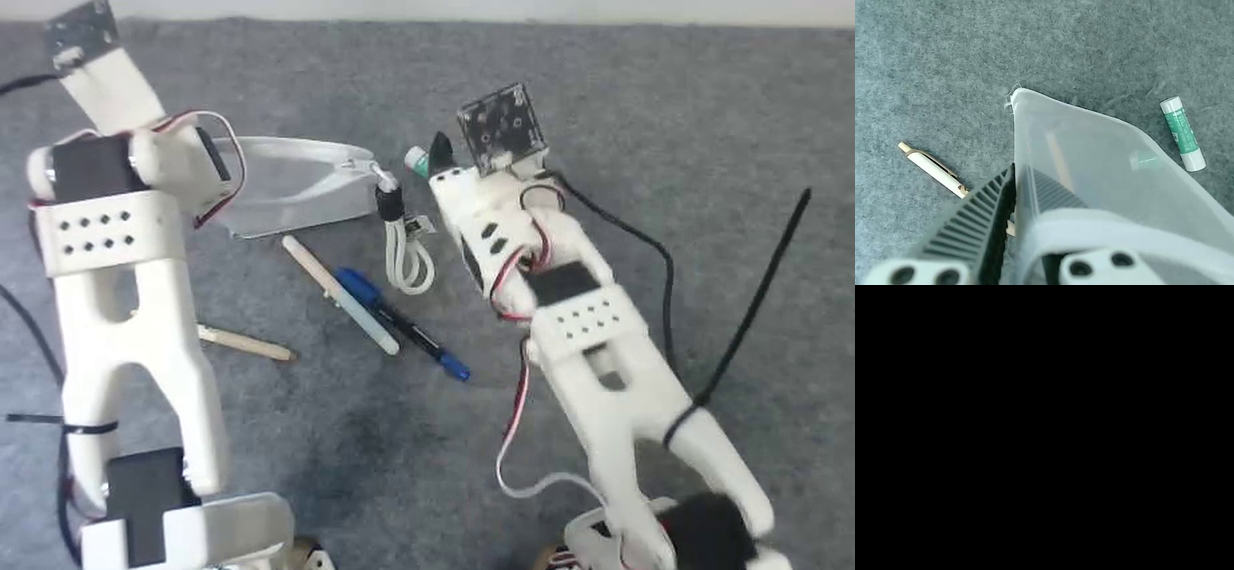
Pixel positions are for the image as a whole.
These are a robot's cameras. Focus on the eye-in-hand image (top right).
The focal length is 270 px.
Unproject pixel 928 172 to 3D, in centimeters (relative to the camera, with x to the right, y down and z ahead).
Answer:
(-10.4, 2.5, 24.0)

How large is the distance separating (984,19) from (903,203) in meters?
0.185

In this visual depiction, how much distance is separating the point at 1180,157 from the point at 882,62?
0.295 m

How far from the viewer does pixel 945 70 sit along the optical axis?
9.63 inches

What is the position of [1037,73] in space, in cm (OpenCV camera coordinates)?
(-0.7, -6.7, 25.2)

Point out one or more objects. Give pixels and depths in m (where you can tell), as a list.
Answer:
- glue stick (1183, 133): 0.263 m
- translucent pouch (1104, 160)

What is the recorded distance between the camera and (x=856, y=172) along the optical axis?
0.242 metres

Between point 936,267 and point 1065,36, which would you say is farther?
point 1065,36

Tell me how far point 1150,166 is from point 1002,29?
0.624 ft

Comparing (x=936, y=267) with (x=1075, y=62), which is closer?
(x=936, y=267)

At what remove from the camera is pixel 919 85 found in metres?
0.243

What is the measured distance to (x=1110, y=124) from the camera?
10.17 inches

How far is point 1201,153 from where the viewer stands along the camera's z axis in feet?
0.879

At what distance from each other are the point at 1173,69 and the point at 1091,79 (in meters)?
0.081

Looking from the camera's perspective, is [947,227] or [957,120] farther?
[957,120]

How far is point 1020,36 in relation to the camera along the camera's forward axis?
0.249 m

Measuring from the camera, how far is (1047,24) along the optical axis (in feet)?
0.821

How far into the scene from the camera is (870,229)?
0.246 m
